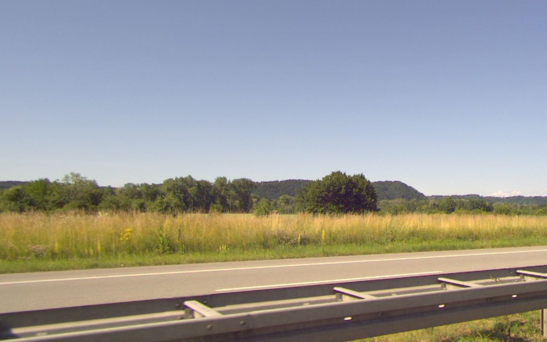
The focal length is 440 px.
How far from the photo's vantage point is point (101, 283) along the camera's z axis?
9332 millimetres

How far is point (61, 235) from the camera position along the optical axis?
58.7 ft

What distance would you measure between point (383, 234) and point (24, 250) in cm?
1584

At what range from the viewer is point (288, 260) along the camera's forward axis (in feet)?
44.0

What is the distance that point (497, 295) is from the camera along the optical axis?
4.04m

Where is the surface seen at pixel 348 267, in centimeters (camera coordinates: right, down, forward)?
(193, 240, 1116)

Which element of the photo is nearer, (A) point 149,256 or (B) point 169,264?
(B) point 169,264

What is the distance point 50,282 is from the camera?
9754mm

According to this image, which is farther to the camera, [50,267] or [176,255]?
[176,255]

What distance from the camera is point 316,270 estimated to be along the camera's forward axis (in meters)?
10.7

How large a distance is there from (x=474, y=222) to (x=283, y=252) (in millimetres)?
16254

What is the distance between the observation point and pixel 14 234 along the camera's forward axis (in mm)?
17791

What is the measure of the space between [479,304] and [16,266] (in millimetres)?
13055

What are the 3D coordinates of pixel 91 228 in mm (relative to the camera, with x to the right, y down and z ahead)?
(-6988, 2207, 18213)

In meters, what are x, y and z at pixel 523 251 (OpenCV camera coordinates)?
(9.18, 2.84, 15.10)

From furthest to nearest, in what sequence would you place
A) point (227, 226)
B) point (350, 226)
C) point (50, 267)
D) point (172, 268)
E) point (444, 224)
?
point (444, 224) > point (350, 226) > point (227, 226) > point (50, 267) > point (172, 268)

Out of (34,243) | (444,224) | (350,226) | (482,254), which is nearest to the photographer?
(482,254)

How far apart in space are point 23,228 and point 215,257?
25.7 ft

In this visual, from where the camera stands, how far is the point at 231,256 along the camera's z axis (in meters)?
15.6

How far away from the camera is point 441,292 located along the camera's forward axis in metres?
3.66

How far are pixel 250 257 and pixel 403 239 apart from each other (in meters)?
10.8

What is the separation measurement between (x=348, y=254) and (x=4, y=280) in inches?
389

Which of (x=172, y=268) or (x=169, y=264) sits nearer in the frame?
(x=172, y=268)
